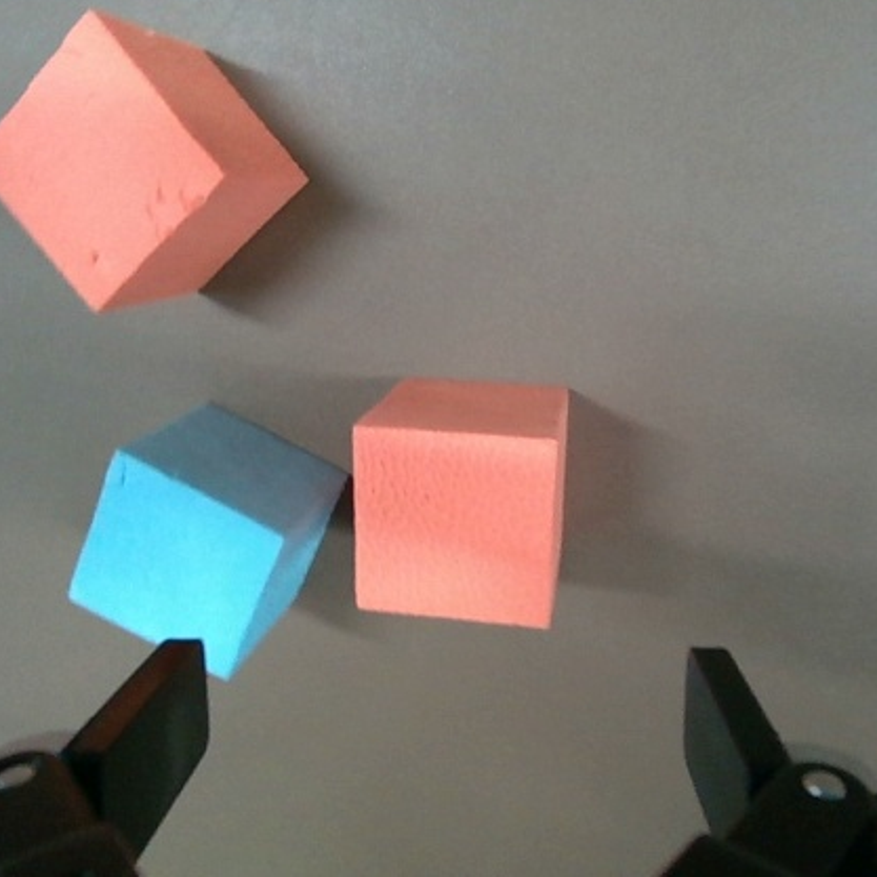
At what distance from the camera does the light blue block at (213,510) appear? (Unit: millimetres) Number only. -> 255
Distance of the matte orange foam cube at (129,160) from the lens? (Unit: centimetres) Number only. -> 23.2
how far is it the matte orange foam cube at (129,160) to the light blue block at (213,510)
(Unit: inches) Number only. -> 4.2
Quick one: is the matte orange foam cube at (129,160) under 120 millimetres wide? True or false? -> True.
